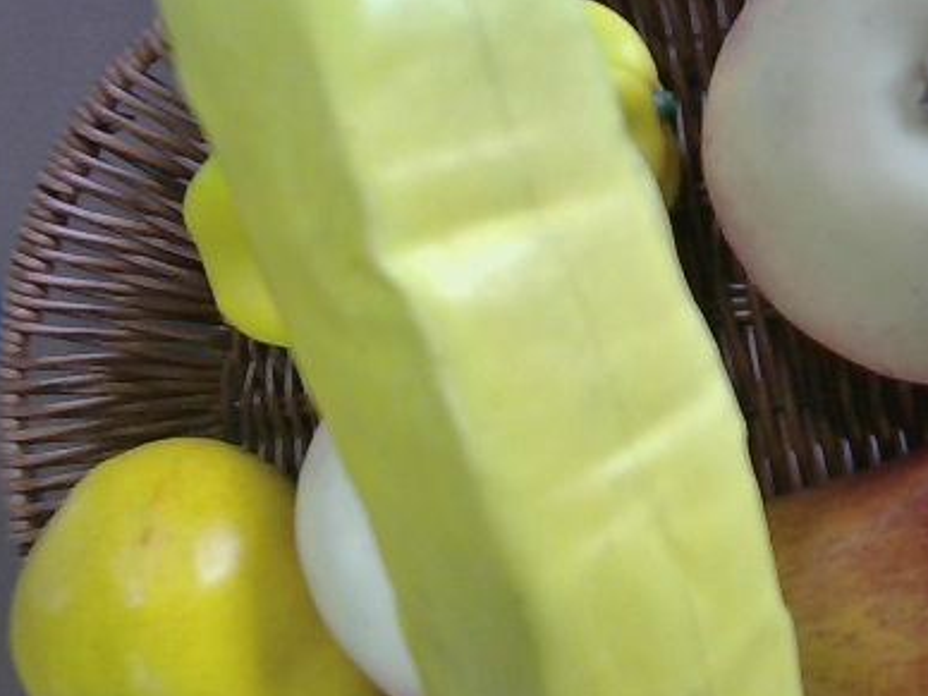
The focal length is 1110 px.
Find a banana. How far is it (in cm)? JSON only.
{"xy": [393, 70], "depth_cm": 8.8}
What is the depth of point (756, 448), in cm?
24.3
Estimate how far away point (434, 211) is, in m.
0.090
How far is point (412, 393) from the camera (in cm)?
9.3
